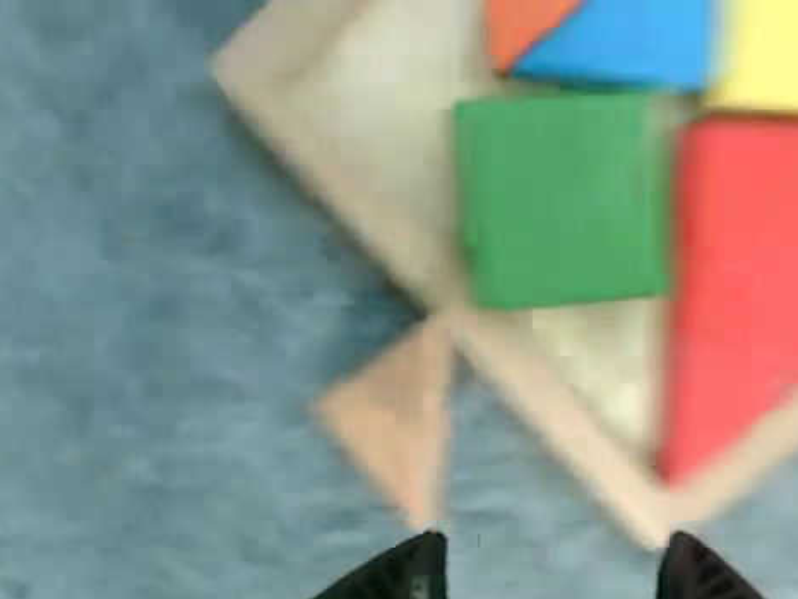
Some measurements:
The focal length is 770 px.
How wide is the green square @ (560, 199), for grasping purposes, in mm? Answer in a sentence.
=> Side to side, the width of the green square @ (560, 199) is about 38 mm.
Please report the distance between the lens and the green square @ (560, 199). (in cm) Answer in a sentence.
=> The green square @ (560, 199) has a depth from the camera of 13.6 cm.
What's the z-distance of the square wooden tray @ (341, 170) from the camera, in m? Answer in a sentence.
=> The distance between the lens and the square wooden tray @ (341, 170) is 0.137 m.
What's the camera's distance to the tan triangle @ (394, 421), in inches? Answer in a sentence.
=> From the viewpoint of this photo, the tan triangle @ (394, 421) is 6.0 in away.
